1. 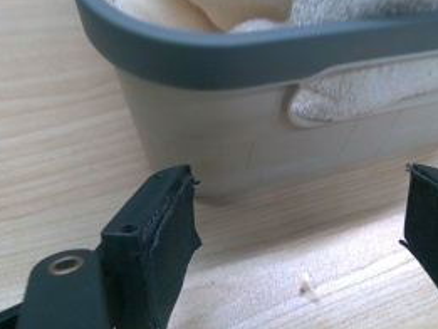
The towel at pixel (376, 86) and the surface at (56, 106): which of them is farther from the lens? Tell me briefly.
That's the surface at (56, 106).
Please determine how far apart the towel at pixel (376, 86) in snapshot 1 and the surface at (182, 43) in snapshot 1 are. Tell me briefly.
It's about 2.5 inches.
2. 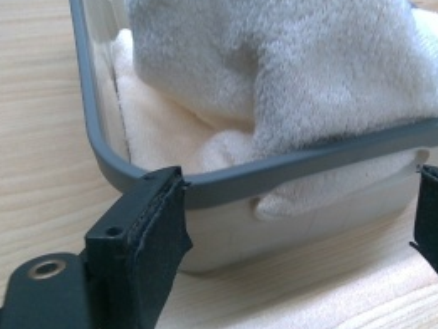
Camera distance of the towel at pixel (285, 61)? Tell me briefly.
Its depth is about 4.6 inches.
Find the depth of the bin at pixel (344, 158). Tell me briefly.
Estimated at 5.4 inches.
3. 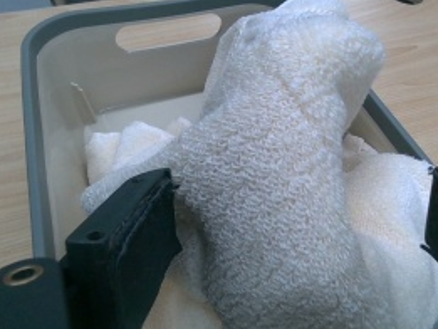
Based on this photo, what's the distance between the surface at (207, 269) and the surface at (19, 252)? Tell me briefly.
8.1 inches or so.
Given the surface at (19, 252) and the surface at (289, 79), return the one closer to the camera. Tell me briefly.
The surface at (289, 79) is closest.
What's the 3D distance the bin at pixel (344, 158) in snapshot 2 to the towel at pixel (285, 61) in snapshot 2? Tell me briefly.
Roughly 1.8 inches.
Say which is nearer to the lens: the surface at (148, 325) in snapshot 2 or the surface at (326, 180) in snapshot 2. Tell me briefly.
Going with the surface at (148, 325) in snapshot 2.
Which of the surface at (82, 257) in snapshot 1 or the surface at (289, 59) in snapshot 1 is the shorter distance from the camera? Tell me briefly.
the surface at (82, 257) in snapshot 1
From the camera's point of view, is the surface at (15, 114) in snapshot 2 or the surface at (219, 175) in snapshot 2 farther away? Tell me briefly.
The surface at (15, 114) in snapshot 2 is the more distant one.
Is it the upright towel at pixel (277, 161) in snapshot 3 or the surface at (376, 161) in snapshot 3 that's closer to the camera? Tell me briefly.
The nearer one is the upright towel at pixel (277, 161) in snapshot 3.
